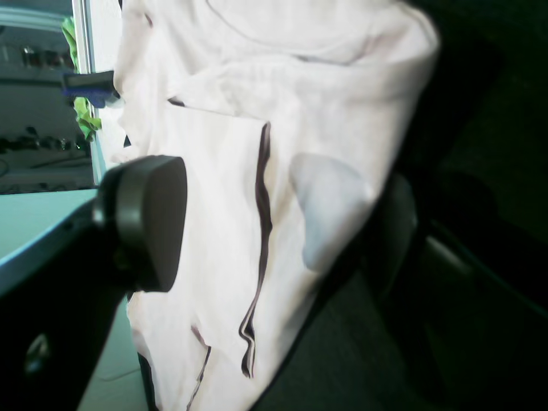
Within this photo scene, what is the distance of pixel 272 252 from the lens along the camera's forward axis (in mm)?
171

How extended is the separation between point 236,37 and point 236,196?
0.300ft

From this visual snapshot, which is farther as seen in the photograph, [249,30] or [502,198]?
[249,30]

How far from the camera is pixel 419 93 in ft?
0.310

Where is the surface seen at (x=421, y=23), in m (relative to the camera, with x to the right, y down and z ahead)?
(0.043, -0.053, 0.092)

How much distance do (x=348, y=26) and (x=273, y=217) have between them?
92 millimetres

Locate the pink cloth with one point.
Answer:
(274, 142)

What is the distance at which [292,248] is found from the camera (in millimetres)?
151

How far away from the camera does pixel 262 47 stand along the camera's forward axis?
158 millimetres

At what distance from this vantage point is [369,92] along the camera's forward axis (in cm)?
9.5

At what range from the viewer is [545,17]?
69 millimetres

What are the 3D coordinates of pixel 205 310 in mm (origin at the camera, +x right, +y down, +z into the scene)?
(-59, 90, 268)

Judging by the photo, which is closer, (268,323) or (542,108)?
(542,108)

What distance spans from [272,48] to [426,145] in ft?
0.315

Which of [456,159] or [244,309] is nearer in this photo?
[456,159]

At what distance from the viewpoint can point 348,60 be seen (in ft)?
0.374

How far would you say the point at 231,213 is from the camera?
0.206 m

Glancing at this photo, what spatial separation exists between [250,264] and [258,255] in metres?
0.013
